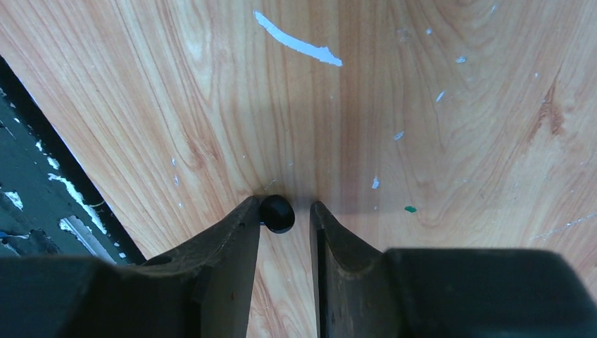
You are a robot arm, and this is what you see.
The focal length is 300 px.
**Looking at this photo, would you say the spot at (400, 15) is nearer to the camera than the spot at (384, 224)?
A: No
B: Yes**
B

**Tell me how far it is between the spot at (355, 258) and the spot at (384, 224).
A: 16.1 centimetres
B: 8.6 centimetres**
B

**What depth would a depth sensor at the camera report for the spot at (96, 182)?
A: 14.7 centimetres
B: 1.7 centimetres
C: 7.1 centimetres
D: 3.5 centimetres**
A

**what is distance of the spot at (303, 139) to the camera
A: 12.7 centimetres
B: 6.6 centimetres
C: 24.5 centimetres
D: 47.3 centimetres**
A

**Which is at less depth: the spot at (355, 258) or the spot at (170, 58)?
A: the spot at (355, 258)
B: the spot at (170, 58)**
A

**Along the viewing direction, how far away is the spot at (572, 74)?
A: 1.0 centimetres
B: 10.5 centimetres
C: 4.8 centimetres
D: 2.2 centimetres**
B

